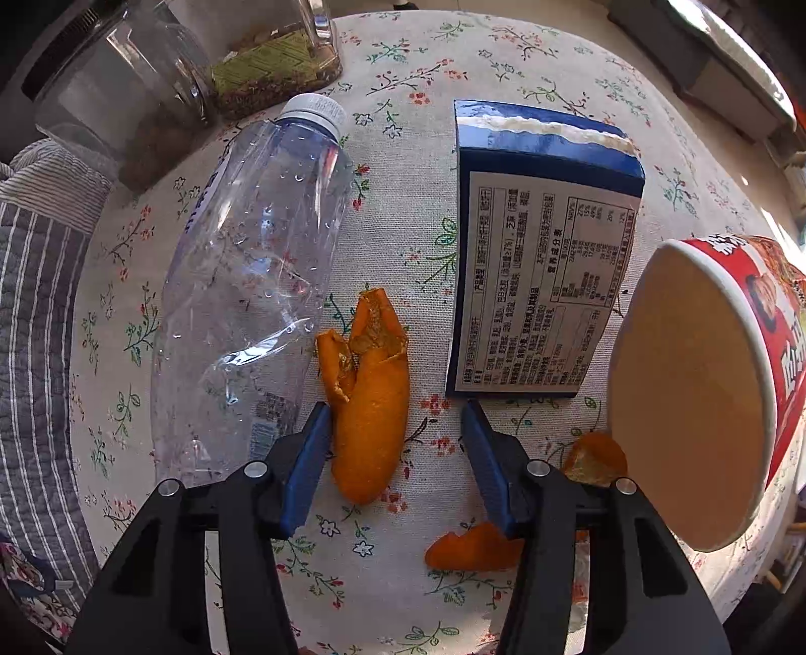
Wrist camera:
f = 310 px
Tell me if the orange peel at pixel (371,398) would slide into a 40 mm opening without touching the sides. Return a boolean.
True
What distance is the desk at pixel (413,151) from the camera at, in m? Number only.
0.134
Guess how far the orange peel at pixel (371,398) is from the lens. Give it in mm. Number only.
105
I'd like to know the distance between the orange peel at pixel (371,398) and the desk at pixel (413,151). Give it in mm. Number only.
116
